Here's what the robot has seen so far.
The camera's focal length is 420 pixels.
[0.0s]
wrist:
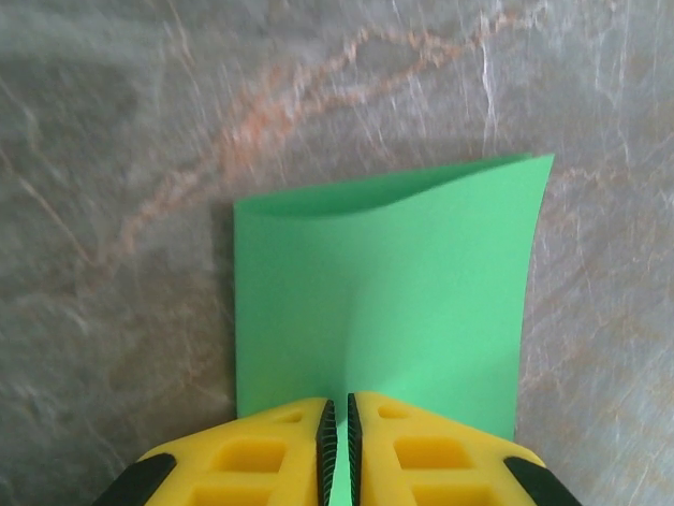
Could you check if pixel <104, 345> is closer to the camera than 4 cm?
no
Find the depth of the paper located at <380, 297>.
10.0 cm
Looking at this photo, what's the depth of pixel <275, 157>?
7.4 cm
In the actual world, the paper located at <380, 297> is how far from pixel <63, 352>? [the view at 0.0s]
6.4 cm
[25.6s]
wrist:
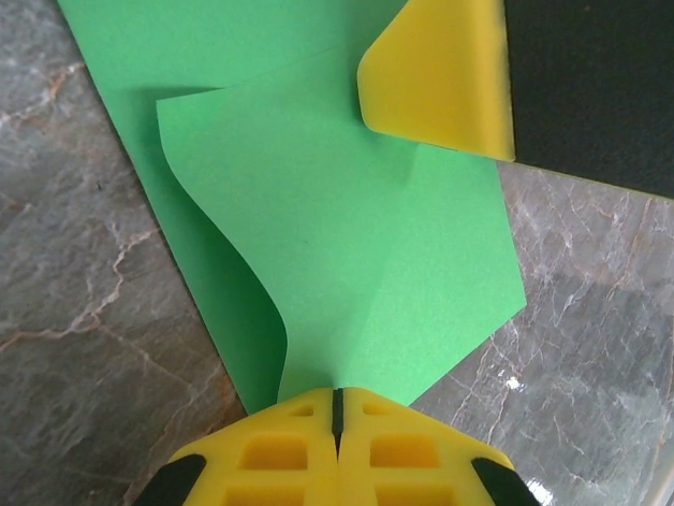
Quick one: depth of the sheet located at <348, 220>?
9.7 cm
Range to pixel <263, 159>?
8.4 cm
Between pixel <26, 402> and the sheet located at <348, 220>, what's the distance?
6.8 cm
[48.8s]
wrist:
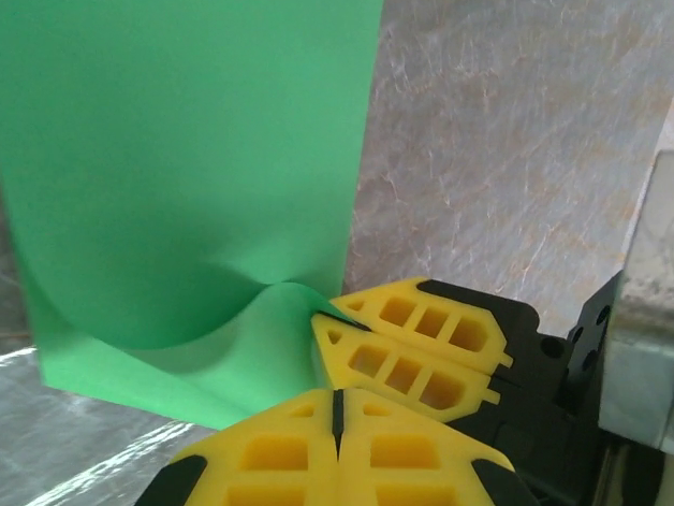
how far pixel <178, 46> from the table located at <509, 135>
17.8 cm
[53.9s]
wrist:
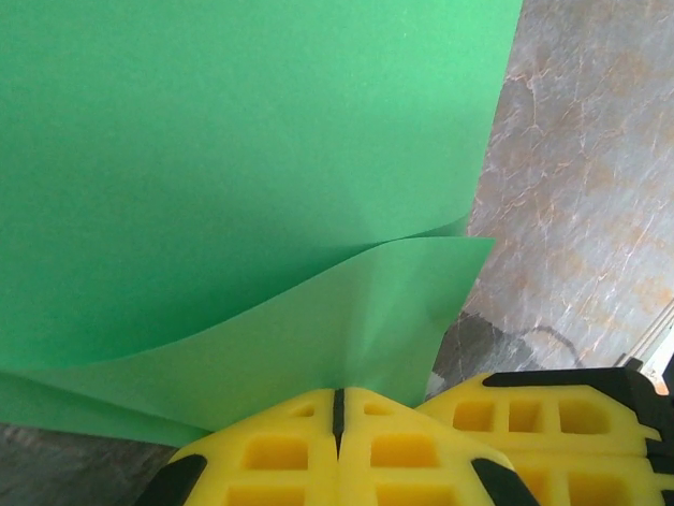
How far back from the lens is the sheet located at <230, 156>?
5.5 cm
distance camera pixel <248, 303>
6.6 cm
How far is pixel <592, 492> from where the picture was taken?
8.5 cm
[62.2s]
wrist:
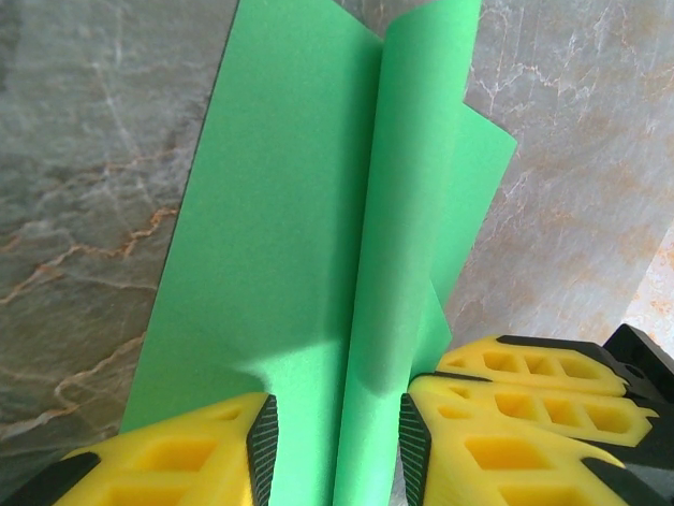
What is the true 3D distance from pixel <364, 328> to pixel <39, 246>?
6.3 cm
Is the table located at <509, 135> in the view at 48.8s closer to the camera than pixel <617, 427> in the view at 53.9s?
no
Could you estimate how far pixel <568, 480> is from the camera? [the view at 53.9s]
8.6 cm
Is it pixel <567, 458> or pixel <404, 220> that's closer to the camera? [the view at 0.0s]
pixel <404, 220>
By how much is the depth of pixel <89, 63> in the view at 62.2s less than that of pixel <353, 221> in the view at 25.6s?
5.1 cm
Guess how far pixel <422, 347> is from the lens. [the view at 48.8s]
12.5 cm
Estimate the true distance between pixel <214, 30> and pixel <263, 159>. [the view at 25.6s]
2.5 cm
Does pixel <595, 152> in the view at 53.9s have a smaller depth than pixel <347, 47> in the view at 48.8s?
no
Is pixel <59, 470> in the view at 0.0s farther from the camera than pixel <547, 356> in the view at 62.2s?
no
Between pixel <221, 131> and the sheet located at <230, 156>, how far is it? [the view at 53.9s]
0.3 cm
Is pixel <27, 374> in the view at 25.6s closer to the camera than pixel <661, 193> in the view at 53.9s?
yes
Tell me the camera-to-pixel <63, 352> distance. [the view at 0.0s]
6.1 cm
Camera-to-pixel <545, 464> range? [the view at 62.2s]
6.2 cm
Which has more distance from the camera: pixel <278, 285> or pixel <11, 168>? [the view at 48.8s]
pixel <278, 285>
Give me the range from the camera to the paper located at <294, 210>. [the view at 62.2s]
7.6 cm
